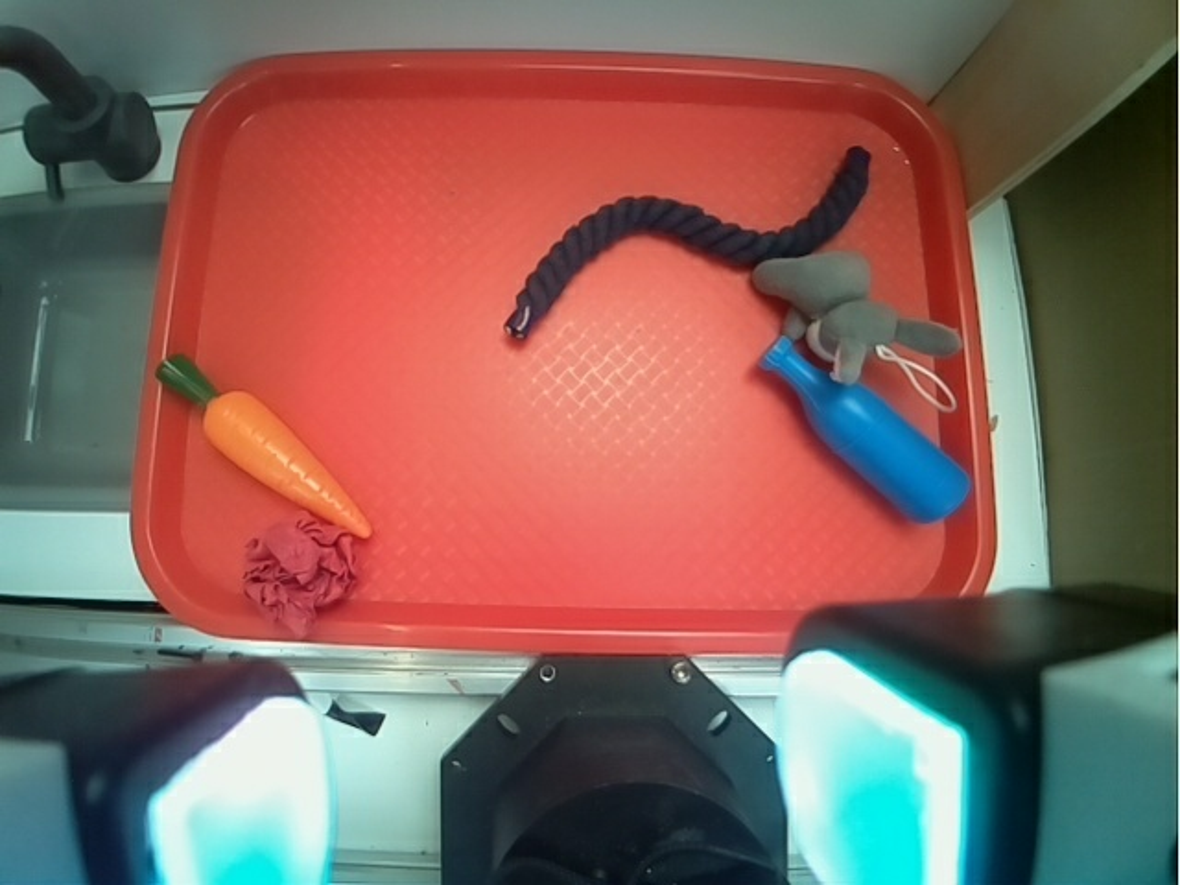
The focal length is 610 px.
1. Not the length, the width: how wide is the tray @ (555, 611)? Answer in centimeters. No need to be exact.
roughly 41 cm
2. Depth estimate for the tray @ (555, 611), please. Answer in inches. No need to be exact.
roughly 11 in
